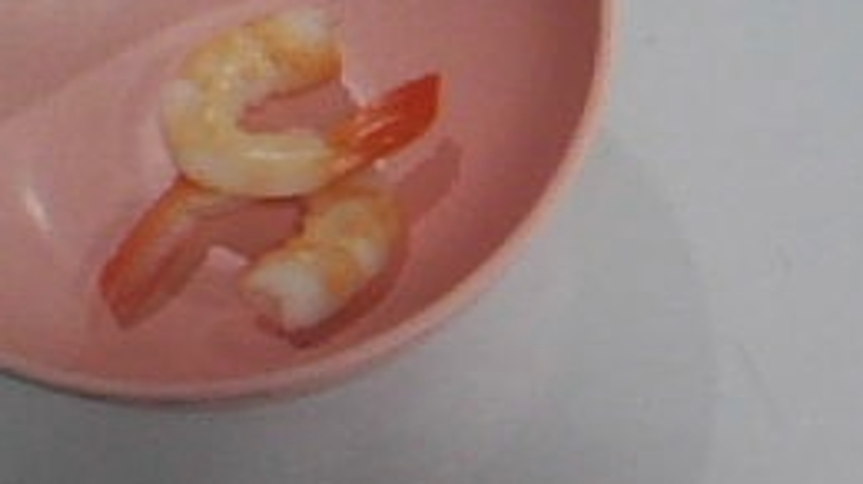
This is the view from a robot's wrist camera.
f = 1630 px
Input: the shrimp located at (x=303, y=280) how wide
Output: 1.7cm
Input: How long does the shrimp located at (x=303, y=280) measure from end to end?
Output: 3.2cm
